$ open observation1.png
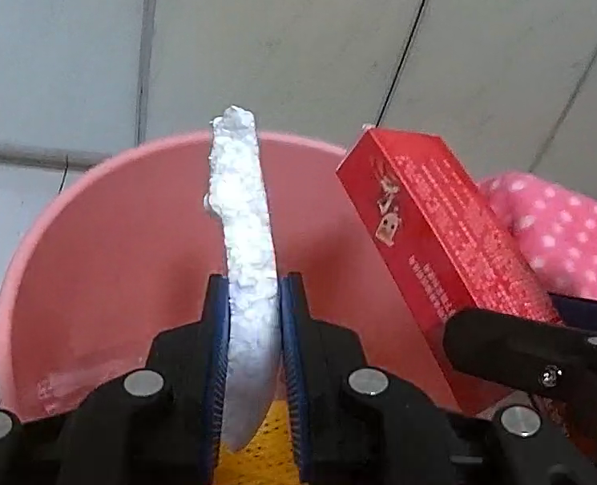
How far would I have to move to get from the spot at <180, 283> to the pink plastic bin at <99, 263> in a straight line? 0.074 metres.
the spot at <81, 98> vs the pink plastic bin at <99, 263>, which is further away The spot at <81, 98>.
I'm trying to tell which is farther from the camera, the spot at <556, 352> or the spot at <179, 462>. The spot at <556, 352>.
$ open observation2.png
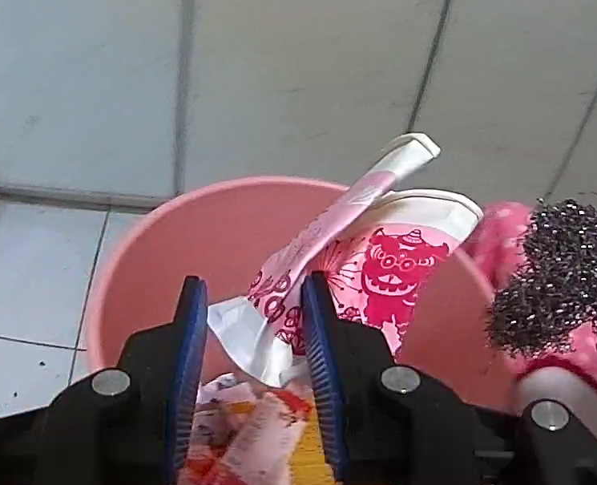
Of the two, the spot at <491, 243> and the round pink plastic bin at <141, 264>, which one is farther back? The spot at <491, 243>.
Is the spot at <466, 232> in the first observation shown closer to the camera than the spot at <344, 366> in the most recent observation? Nope.
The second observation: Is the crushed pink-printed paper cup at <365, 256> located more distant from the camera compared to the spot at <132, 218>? Nope.
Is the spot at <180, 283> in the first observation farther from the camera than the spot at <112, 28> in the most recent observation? Nope.
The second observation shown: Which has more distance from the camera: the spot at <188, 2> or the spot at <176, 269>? The spot at <188, 2>.
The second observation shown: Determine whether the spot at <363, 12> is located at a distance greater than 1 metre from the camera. Nope.
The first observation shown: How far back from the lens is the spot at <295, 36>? 0.678 metres.
